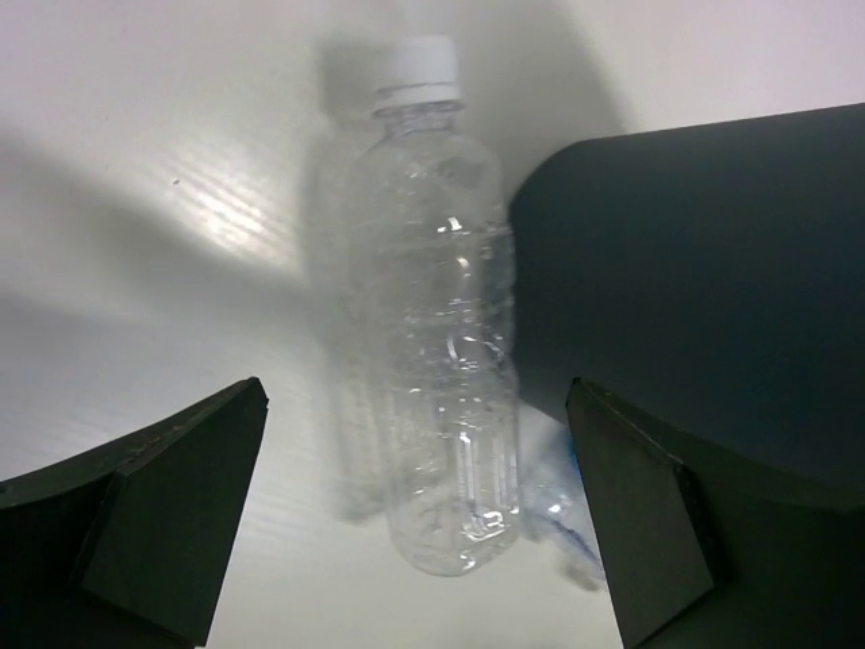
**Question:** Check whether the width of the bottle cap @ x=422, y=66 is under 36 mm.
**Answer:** Yes

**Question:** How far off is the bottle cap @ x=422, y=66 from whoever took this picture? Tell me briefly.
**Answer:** About 171 mm from the camera.

